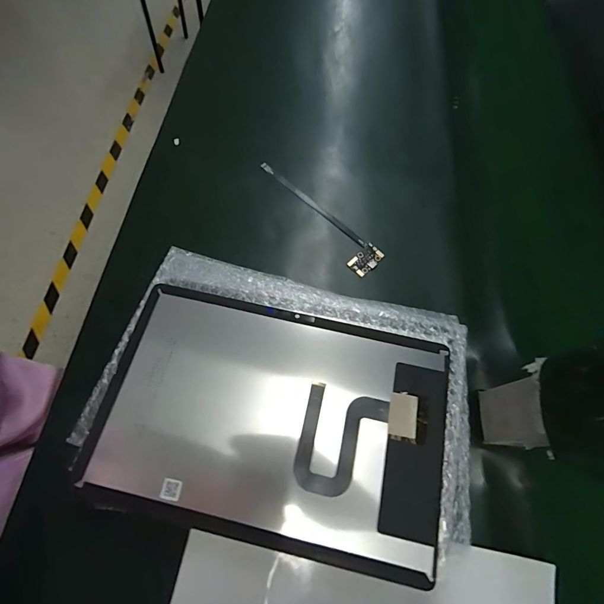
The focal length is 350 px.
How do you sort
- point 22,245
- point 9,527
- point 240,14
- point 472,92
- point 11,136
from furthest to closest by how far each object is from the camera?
point 11,136, point 22,245, point 240,14, point 472,92, point 9,527

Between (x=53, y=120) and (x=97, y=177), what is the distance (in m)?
0.60

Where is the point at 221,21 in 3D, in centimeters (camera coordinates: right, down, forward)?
(-12.2, -42.5, 53.1)

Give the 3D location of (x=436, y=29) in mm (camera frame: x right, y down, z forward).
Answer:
(200, -403, 519)

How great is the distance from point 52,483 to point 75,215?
48.65 inches

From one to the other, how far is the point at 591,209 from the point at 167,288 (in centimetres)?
51.4

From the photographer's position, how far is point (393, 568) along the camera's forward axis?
22.4cm

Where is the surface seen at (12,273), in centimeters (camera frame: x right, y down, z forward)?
(-94.1, -9.2, 114.0)

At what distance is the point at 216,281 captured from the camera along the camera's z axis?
1.007 ft

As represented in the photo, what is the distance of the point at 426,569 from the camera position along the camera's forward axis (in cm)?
22.3

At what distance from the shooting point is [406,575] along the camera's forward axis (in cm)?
22.3

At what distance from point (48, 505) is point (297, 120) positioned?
57.0 centimetres

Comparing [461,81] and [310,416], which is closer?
[310,416]

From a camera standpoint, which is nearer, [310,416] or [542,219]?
[310,416]

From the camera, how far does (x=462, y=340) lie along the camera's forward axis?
288 mm

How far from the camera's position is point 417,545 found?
0.750ft

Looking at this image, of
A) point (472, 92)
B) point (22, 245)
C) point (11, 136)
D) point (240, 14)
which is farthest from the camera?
point (11, 136)

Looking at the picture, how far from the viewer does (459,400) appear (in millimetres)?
273

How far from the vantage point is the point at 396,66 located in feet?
1.67

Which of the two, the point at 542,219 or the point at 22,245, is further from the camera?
the point at 22,245

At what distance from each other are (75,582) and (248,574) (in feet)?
0.43

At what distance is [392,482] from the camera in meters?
0.24

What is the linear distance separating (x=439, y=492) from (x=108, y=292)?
32.9 cm
